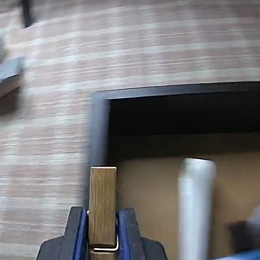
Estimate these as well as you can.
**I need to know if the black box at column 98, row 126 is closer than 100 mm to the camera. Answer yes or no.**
no

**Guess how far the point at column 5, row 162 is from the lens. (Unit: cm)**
24.4 cm

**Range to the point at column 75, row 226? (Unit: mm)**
102 mm

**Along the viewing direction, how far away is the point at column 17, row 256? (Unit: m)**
0.198 m

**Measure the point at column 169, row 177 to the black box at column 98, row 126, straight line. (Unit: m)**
0.066 m

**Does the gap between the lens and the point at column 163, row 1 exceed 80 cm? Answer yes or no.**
no

